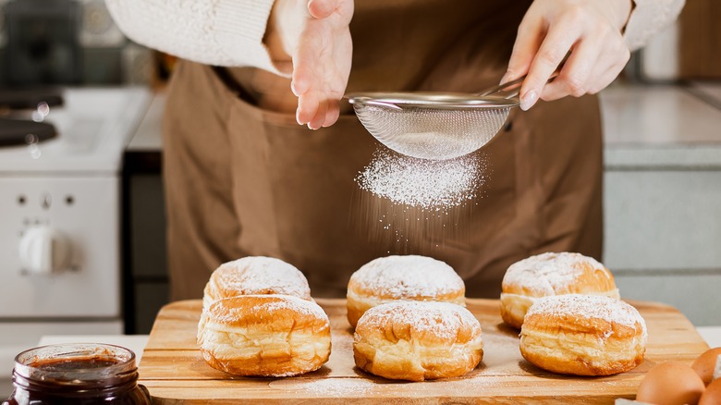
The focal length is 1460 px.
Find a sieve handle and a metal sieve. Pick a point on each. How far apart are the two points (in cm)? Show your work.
Sieve handle: at (516, 84), depth ≈ 127.0 cm
Metal sieve: at (436, 119), depth ≈ 122.8 cm
Offset in the image plane ≈ 7.9 cm
Depth offset = 127.0 - 122.8 = 4.2 cm
Distance = √(offset in the image plane² + depth offset²) = √(7.9² + 4.2²) = 8.9 cm
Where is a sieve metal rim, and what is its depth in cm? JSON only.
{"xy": [429, 101], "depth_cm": 120.7}
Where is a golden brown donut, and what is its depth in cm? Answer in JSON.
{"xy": [264, 336], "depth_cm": 115.6}
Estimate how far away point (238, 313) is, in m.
1.162
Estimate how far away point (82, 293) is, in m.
1.754
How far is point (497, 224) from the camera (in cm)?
151.8
